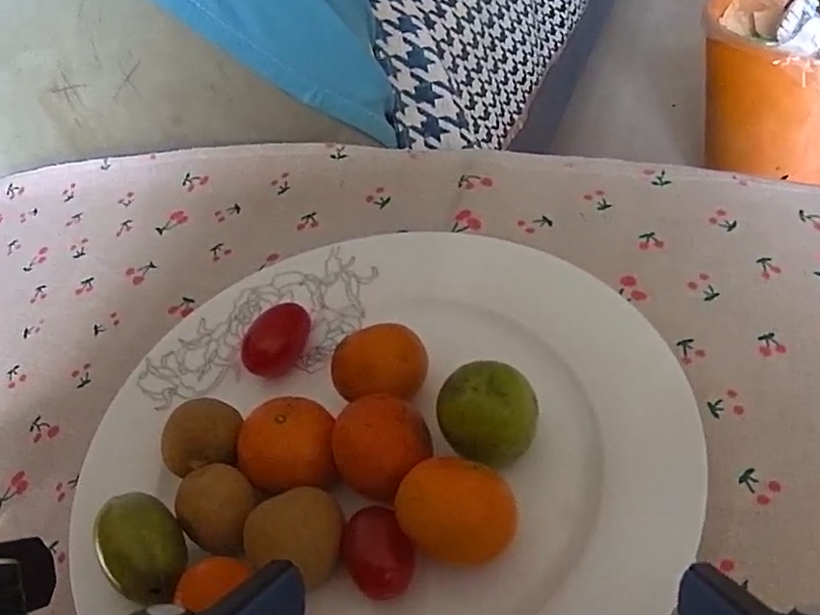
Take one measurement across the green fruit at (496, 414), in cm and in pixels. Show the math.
Physical size: about 3.0 cm
Edge pixels: (438, 393), (535, 428)
Size in the image = sqrt((535 - 438)^2 + (428 - 393)^2) = 103 px
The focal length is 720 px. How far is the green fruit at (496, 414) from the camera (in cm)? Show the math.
Distance from the camera = focal length * physical size / size in the image = 720 * 3.0 / 103 = 21.0 cm
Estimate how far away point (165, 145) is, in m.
0.355
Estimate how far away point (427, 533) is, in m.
0.188
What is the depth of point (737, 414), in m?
0.230
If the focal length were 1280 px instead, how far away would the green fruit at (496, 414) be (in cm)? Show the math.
Distance from the camera = focal length * physical size / size in the image = 1280 * 3.0 / 103 = 37.3 cm
